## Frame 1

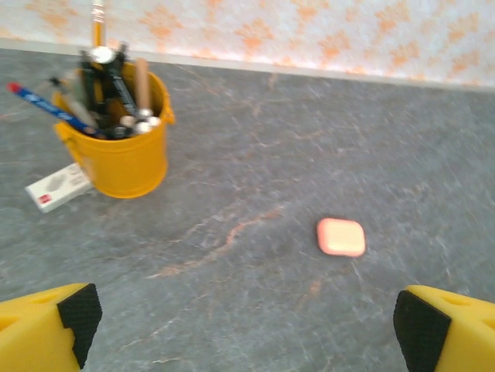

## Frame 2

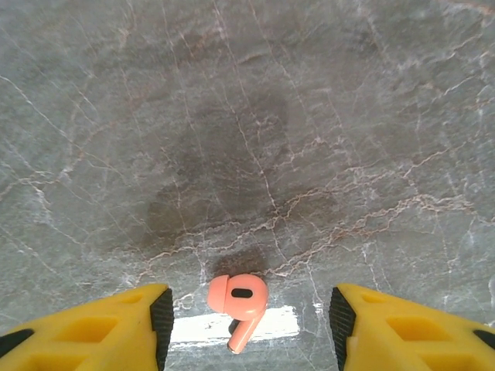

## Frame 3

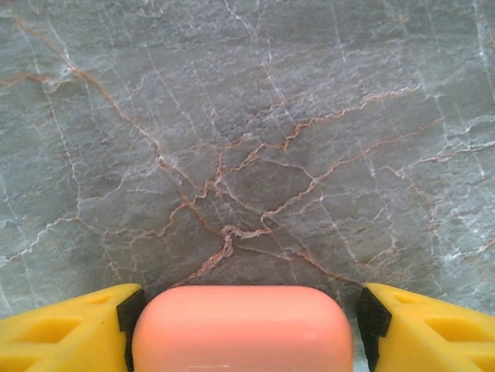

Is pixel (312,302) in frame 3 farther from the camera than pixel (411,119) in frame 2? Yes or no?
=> no
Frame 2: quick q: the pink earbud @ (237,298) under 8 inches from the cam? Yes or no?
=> yes
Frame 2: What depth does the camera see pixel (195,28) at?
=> approximately 3.8 inches
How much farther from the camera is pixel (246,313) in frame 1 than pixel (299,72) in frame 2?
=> 8.7 inches
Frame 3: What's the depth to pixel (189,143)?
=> approximately 3.4 inches
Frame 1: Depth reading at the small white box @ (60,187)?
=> approximately 12.7 inches
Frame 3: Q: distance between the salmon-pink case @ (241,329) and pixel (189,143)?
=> approximately 2.0 inches
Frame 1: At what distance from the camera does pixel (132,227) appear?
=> approximately 13.2 inches
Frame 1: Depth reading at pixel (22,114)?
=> approximately 14.5 inches
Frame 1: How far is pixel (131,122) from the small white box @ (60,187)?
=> approximately 5.3 inches
